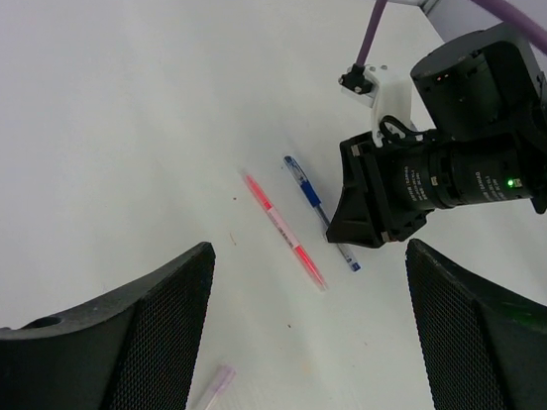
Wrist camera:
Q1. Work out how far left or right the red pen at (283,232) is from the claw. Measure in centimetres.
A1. Left 3 centimetres.

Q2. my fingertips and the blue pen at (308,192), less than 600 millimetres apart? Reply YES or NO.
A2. YES.

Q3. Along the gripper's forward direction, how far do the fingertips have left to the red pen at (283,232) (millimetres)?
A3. Approximately 150 millimetres.

